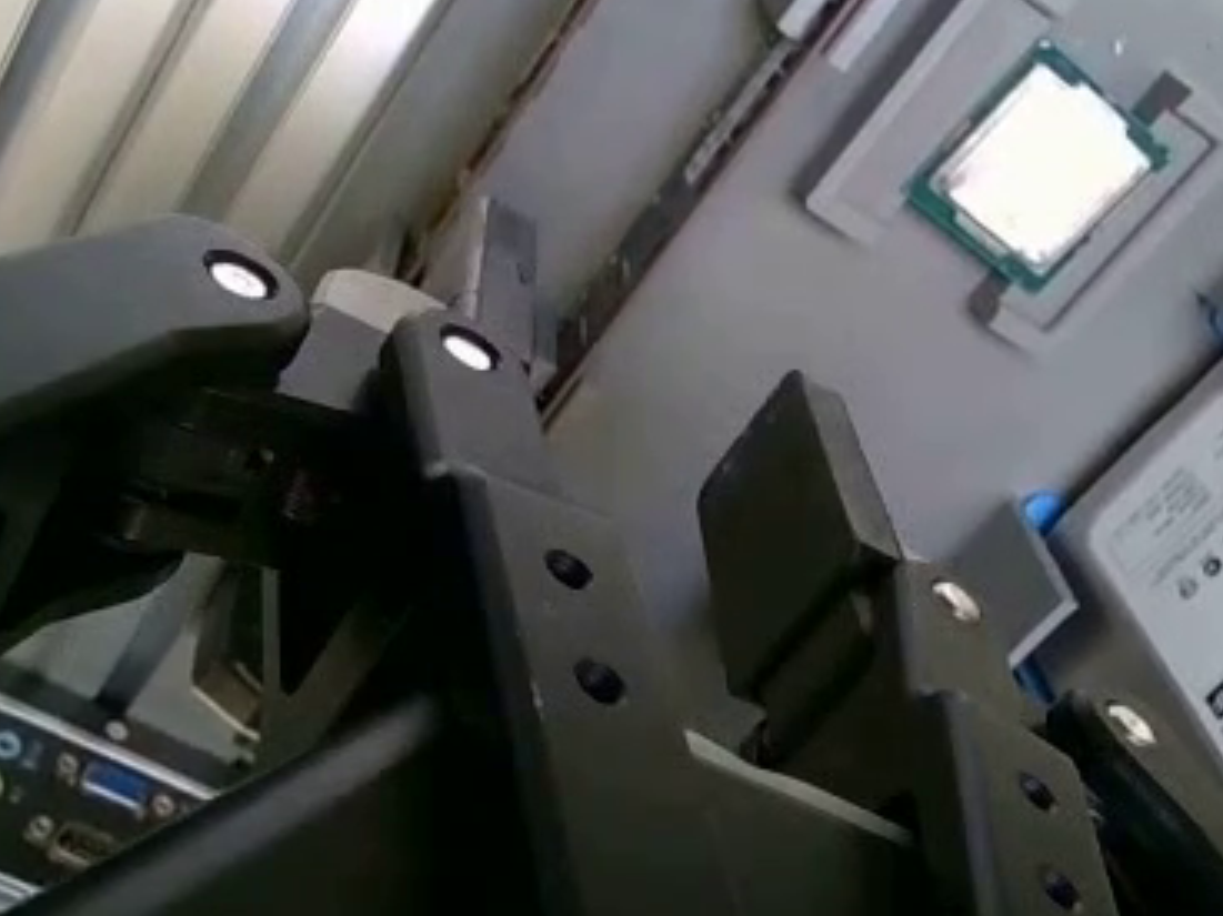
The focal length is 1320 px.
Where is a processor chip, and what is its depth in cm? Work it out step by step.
Position in the image: (1048, 154)
Edge pixels: (967, 246), (1104, 100)
Size in the image = sqrt((1104 - 967)^2 + (246 - 100)^2) = 200 px
Physical size: about 3.6 cm
Distance from the camera = focal length * physical size / size in the image = 1320 * 3.6 / 200 = 23.8 cm
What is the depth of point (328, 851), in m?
0.068
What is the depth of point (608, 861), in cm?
6.6
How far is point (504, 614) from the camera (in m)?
0.081
